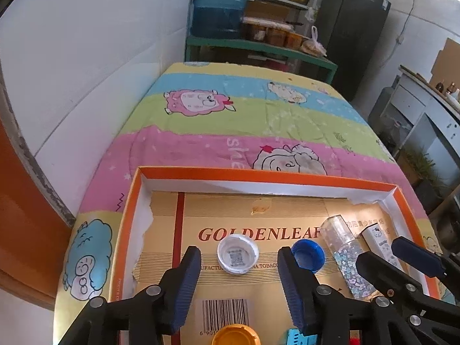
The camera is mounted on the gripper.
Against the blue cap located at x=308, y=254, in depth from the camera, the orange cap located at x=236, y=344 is closer.
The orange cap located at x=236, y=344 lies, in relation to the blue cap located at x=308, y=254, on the left side of it in the image.
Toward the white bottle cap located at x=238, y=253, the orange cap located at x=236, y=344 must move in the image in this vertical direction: up.
